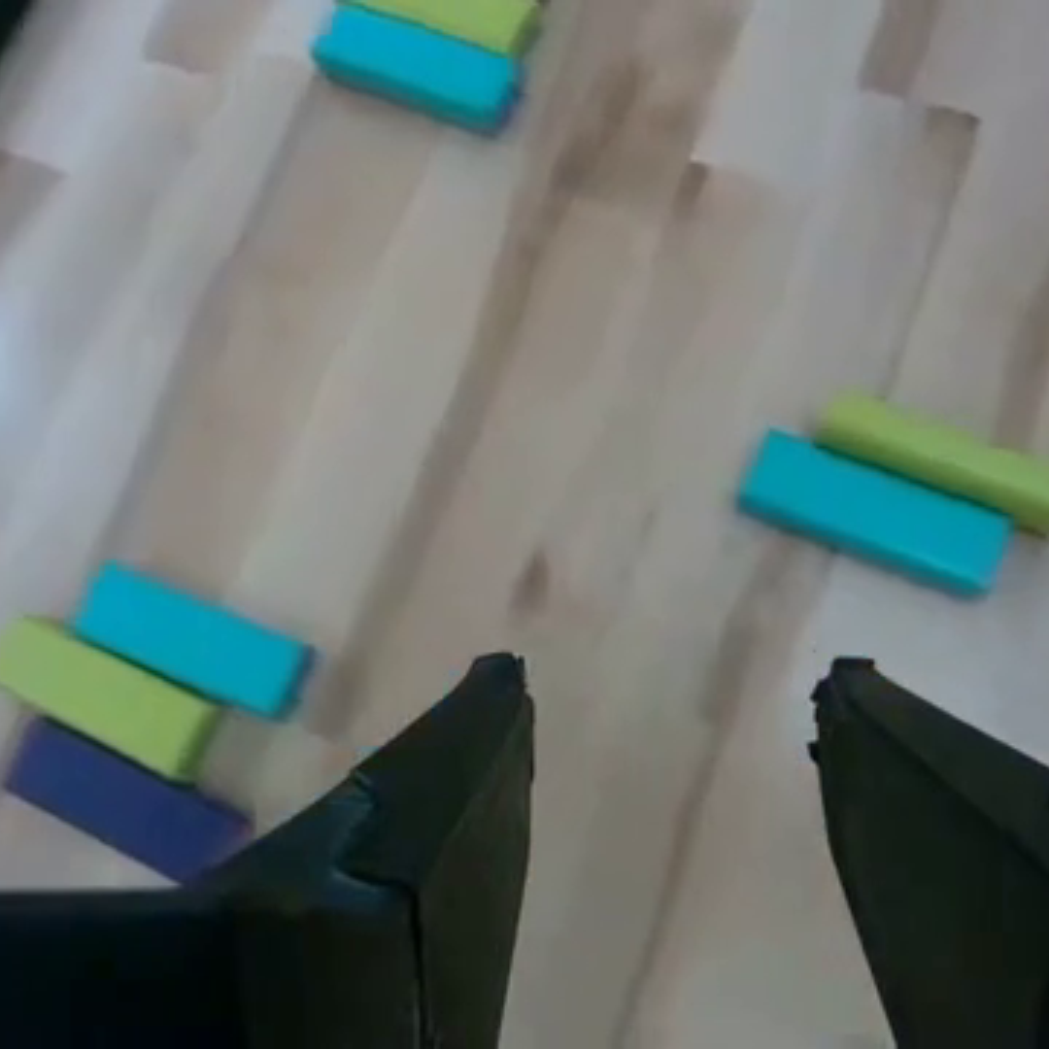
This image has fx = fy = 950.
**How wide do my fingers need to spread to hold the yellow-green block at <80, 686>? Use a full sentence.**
The span of the yellow-green block at <80, 686> from edge to edge is 2.4 centimetres.

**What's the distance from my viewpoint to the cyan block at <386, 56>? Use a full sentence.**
From the lens, the cyan block at <386, 56> is about 33.1 centimetres away.

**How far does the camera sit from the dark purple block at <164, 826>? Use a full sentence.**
The dark purple block at <164, 826> sits 27.8 centimetres from the camera.

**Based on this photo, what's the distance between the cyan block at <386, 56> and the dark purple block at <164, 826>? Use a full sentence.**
The segment joining the cyan block at <386, 56> and the dark purple block at <164, 826> has a length of 26.6 centimetres.

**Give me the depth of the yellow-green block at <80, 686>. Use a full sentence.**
The z-distance from the camera to the yellow-green block at <80, 686> is 29.1 centimetres.

